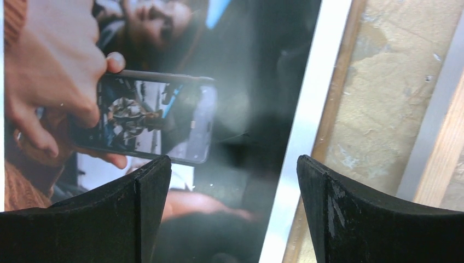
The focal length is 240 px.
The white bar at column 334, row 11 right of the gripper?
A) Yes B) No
A
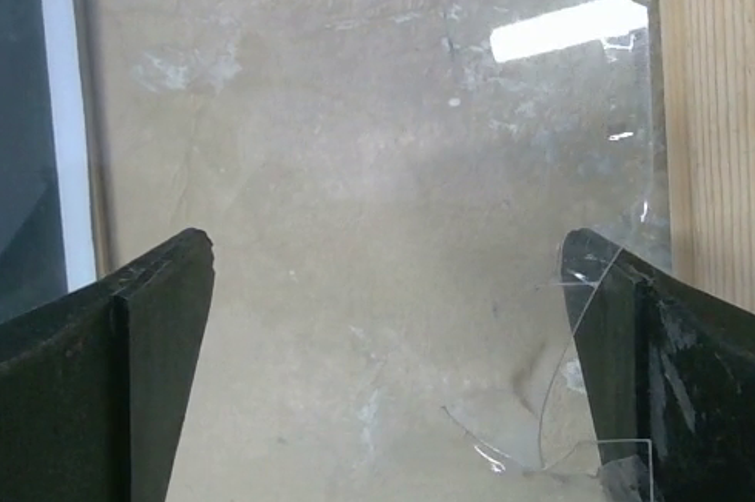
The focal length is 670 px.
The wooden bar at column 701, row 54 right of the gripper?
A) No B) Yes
B
